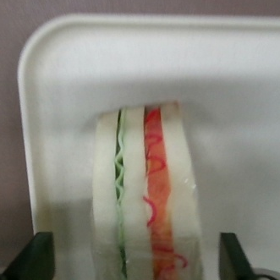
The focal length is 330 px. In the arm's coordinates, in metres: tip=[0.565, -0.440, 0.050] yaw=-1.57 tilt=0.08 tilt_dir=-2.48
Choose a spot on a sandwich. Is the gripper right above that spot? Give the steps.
Sandwich: at (148, 217)
Going straight down, the gripper lands at: (138, 241)
Gap right in the picture ~ 0.005 m
Gap up in the picture ~ 0.017 m
Picture right, in the arm's axes = (cos(yaw), sin(yaw)) = (cos(-1.57), sin(-1.57)) = (0.001, -1.000)
Picture up, in the arm's axes = (-sin(yaw), cos(yaw)) = (1.000, 0.001)
Move = gap right * picture right + gap up * picture up = 0.005 * (0.001, -1.000) + 0.017 * (1.000, 0.001) = (0.017, -0.005) m
New position = tip + move = (0.565, -0.440) + (0.017, -0.005) = (0.582, -0.445) m
Distance to move = sqrt(0.017**2 + (-0.005)**2) = 0.018 m
Lined up (within 0.02 m)? 0.018 < 0.02, so yes
